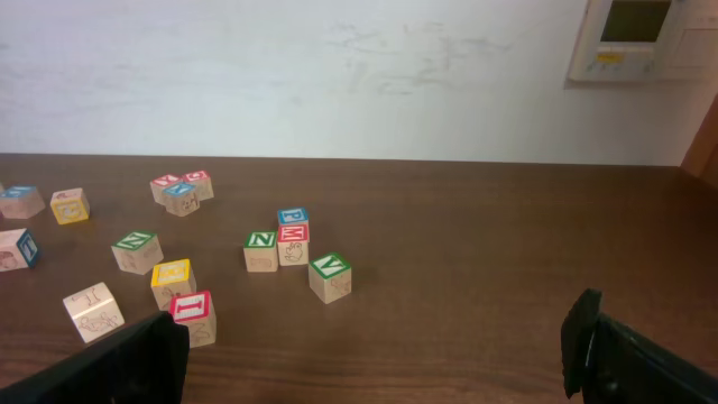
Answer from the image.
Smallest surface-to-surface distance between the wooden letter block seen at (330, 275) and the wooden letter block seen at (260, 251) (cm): 4.3
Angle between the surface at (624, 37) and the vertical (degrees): 2
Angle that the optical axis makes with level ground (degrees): 29
